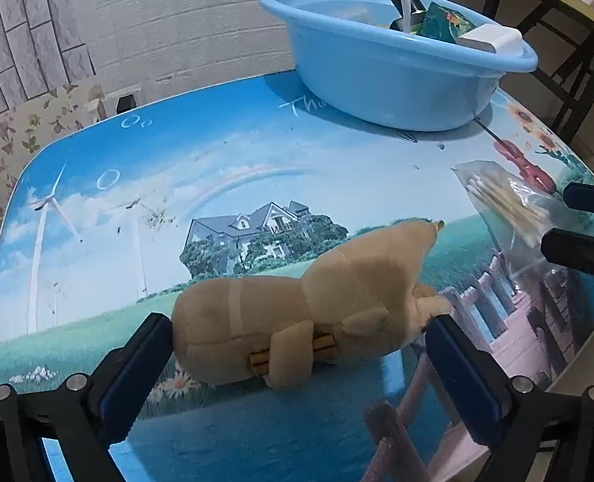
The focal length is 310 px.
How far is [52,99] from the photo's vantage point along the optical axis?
0.552m

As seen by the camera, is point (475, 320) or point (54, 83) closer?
point (475, 320)

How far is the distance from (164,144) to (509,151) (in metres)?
0.308

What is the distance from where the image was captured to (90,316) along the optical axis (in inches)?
5.71

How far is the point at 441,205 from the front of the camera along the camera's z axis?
0.628 ft

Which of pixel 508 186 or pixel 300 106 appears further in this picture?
pixel 300 106

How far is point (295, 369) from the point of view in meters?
0.106

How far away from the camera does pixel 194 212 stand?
187 millimetres

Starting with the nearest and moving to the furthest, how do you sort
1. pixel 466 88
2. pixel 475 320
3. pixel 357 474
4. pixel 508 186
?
1. pixel 357 474
2. pixel 475 320
3. pixel 466 88
4. pixel 508 186

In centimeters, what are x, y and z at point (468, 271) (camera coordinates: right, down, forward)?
(10.0, 1.9, 16.2)

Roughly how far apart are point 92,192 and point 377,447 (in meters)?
0.246

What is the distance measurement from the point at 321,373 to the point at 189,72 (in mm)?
759

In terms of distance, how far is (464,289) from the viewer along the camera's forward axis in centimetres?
15.6

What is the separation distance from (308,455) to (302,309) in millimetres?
69

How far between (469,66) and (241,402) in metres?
0.228

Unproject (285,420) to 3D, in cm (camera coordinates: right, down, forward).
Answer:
(-0.5, 7.9, 12.1)

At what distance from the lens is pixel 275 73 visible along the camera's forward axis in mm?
297

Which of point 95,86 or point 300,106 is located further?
point 95,86

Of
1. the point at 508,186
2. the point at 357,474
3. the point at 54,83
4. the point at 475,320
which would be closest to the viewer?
the point at 357,474

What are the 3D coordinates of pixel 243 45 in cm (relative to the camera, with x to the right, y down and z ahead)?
(-13.2, -47.5, 63.9)

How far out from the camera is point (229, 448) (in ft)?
0.369

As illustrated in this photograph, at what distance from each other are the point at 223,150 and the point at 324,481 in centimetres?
21.8

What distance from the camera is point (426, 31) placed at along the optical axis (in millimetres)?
185
